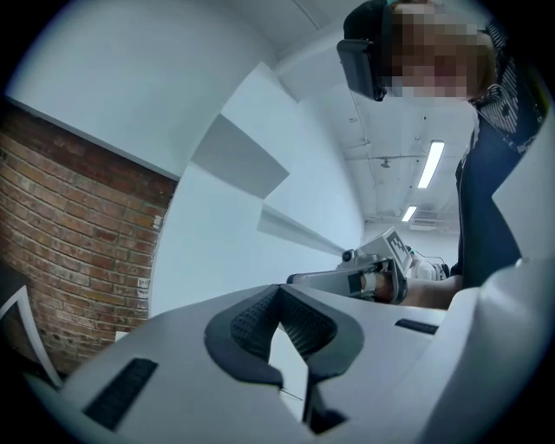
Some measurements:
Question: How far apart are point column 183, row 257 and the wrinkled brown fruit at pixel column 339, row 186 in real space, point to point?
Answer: I don't see any wrinkled brown fruit in this image.

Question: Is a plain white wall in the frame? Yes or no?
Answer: yes

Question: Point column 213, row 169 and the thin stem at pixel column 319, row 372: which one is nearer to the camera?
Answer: I can't find the thin stem in this picture.

